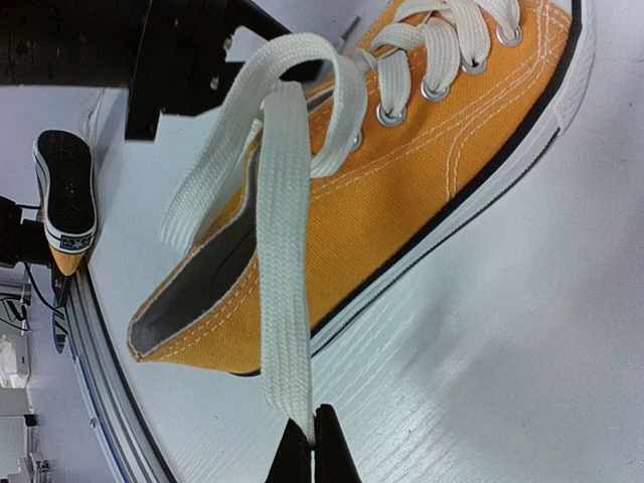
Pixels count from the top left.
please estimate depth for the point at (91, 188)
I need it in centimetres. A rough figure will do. approx. 38cm
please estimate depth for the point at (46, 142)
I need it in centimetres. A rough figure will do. approx. 38cm
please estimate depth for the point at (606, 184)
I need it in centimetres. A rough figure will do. approx. 10cm
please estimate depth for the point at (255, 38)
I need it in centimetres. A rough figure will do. approx. 23cm
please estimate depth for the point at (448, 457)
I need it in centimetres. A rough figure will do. approx. 11cm
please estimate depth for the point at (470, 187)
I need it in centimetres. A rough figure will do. approx. 10cm
